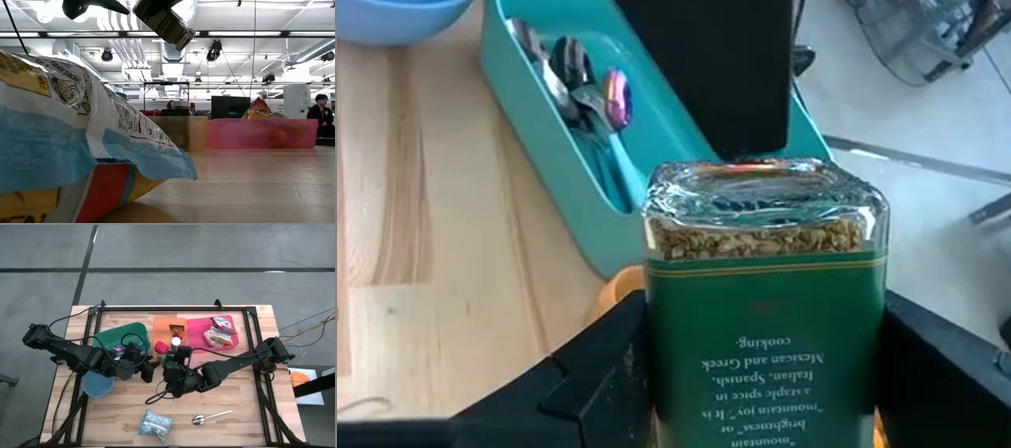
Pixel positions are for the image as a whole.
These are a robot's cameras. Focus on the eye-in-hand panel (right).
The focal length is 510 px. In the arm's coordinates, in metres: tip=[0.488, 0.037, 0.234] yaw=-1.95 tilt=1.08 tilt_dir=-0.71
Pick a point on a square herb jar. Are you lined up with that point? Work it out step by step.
Square herb jar: pixel (763, 344)
Where the gripper would land if lowered vertically: (770, 316)
Error right in the image ≈ -0.012 m
Error up in the image ≈ -0.015 m
Image right, in the arm's axes = (cos(yaw), sin(yaw)) = (cos(-1.95), sin(-1.95)) = (-0.370, -0.929)
Image up, in the arm's axes = (-sin(yaw), cos(yaw)) = (0.929, -0.370)
Move = error right × image right + error up × image up = -0.012 × (-0.370, -0.929) + (-0.015) × (0.929, -0.370) = (-0.009, 0.017) m
Target = tip + move = (0.488, 0.037) + (-0.009, 0.017) = (0.479, 0.054) m
Length of the move = √((-0.009)² + 0.017²) = 0.019 m
Lined up (within 0.02 m)? 0.019 < 0.02, so yes
